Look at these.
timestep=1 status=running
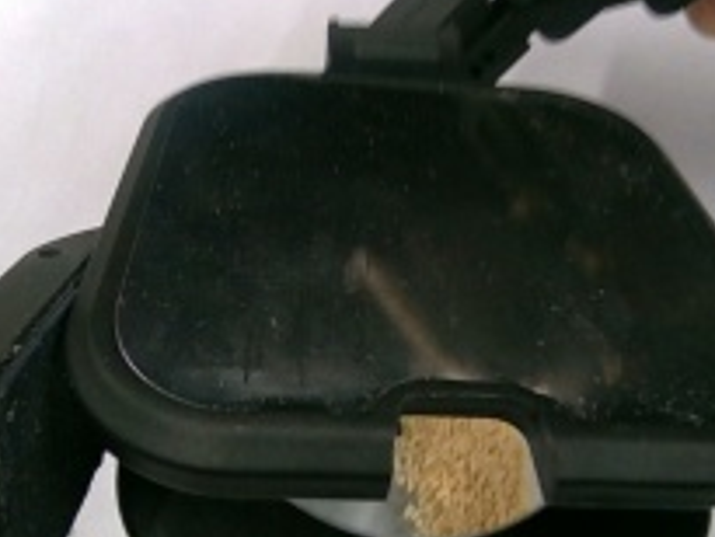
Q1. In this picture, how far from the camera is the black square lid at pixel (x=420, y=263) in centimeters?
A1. ~8.5 cm

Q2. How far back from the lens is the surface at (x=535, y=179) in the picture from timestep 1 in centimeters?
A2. ~9.6 cm

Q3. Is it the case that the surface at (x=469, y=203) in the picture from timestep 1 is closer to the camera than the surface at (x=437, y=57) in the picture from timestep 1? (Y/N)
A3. Y

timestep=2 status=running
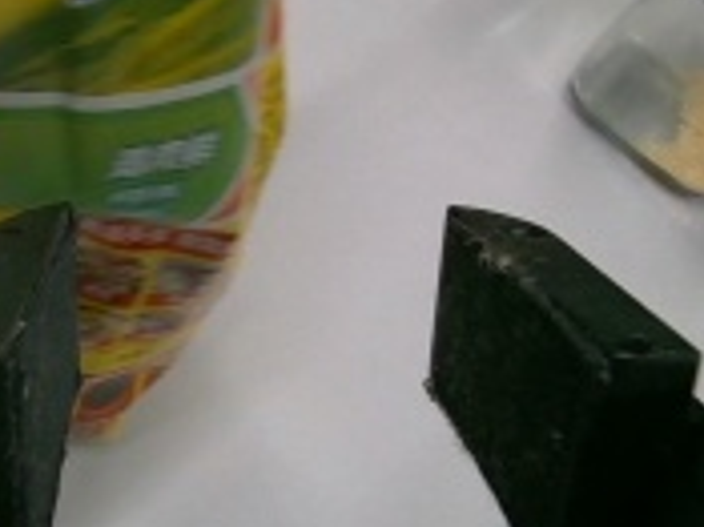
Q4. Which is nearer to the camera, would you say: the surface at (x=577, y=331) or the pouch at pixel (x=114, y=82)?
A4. the surface at (x=577, y=331)

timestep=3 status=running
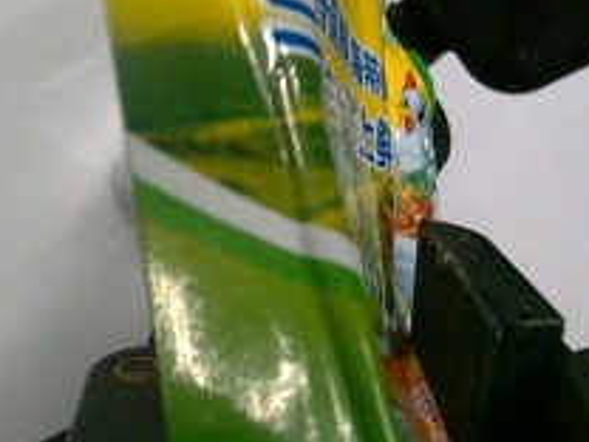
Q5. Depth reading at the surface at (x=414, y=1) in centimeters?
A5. ~20.2 cm

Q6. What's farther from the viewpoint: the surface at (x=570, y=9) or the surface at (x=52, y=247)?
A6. the surface at (x=52, y=247)

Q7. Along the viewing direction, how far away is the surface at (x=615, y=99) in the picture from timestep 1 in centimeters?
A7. ~24.9 cm

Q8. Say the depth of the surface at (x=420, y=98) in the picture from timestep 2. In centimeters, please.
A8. ~33.2 cm

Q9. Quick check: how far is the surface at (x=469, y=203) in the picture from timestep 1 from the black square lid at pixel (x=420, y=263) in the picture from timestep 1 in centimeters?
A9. ~1.2 cm

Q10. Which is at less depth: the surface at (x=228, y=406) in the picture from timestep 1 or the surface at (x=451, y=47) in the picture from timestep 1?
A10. the surface at (x=228, y=406) in the picture from timestep 1

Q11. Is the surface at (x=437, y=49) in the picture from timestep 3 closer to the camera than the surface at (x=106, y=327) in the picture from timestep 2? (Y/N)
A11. N

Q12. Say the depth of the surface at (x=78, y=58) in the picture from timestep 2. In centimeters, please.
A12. ~12.6 cm

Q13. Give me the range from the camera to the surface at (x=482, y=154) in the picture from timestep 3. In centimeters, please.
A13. ~34.8 cm

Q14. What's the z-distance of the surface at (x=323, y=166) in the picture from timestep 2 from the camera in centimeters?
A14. ~29.7 cm

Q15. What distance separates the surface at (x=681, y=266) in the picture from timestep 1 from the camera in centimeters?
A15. ~8.6 cm

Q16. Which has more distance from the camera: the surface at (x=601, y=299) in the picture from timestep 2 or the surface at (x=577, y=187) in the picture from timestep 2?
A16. the surface at (x=577, y=187) in the picture from timestep 2

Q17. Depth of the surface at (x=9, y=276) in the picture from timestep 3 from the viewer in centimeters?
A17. ~19.6 cm

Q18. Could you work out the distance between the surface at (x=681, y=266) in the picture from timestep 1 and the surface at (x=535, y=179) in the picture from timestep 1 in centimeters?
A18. ~2.1 cm

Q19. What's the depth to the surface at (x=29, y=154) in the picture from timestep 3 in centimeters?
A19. ~21.0 cm

